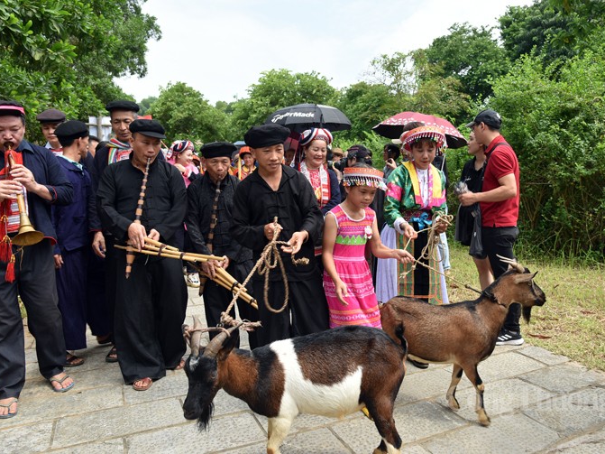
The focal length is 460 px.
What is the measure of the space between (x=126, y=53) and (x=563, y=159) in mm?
20249

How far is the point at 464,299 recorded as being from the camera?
6.36m

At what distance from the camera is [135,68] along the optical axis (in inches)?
953

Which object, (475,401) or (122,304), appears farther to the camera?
(122,304)

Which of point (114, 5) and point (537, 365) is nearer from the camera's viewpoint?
point (537, 365)

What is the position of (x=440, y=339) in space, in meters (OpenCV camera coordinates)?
(1.01, 0.82, 3.38)

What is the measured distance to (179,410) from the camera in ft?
11.8

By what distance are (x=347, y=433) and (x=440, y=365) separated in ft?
5.20

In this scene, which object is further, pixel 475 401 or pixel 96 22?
pixel 96 22

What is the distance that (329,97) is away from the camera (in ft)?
114

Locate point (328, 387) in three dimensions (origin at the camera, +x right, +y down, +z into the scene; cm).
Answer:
(15, 90, 259)

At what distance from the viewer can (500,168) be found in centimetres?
453

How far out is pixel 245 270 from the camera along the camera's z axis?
173 inches

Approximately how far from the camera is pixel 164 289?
4.27 m

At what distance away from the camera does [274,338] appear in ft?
11.8

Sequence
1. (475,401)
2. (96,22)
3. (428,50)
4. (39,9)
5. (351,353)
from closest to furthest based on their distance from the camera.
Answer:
1. (351,353)
2. (475,401)
3. (39,9)
4. (96,22)
5. (428,50)

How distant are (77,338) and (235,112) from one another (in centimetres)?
3397

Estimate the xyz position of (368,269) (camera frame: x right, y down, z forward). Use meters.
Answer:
(0.52, 0.34, 3.68)

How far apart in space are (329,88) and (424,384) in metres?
33.4

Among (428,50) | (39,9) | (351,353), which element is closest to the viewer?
(351,353)

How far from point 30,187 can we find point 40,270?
71cm

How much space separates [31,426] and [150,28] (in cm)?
2633

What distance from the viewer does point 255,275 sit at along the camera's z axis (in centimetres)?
379
